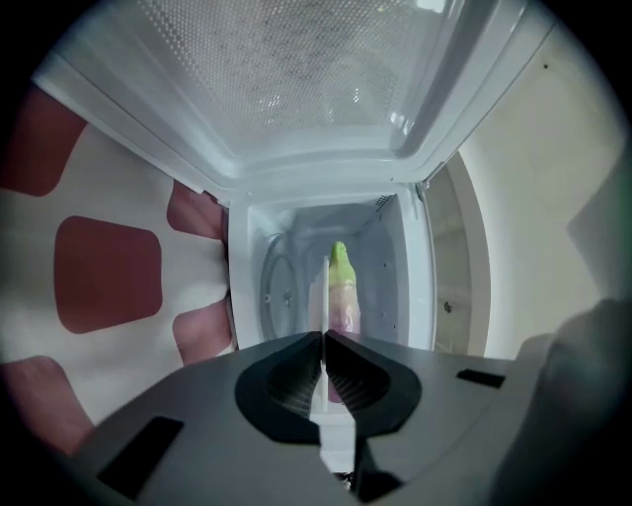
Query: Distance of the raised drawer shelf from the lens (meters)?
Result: Raised drawer shelf not found.
Query: What is the range offset of the spot at pixel (x=404, y=281) behind the spot at pixel (x=295, y=180) (meters)?
Result: 0.021
Query: Give a pixel on an eggplant, and its distance along the optical axis in meters.
Result: (x=341, y=282), 0.130 m
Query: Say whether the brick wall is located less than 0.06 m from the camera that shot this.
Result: No brick wall in this image.
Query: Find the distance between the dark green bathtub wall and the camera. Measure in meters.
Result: Can't see any dark green bathtub wall.
